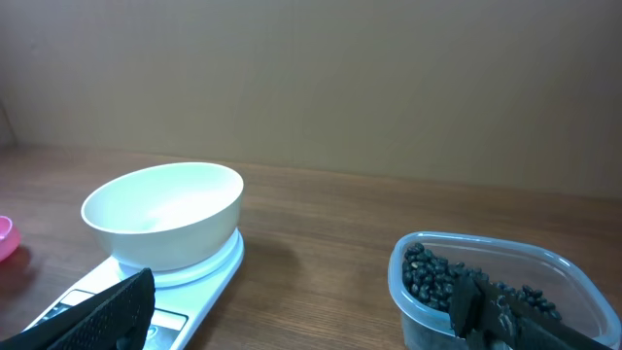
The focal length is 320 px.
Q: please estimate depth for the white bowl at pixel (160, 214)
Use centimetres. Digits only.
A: 40.3
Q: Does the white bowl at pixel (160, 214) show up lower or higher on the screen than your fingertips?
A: higher
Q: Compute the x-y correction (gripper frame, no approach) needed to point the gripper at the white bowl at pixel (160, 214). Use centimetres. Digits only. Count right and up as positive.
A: [-19.0, -14.3]
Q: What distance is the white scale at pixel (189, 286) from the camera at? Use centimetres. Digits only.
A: 32.3
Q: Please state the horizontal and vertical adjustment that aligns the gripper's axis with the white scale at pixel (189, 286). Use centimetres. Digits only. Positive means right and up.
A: [-12.4, -16.8]
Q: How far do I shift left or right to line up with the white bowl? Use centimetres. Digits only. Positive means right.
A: -19.0
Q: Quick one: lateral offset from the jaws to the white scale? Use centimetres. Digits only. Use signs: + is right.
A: -12.4
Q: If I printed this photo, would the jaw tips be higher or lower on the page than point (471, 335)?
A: higher
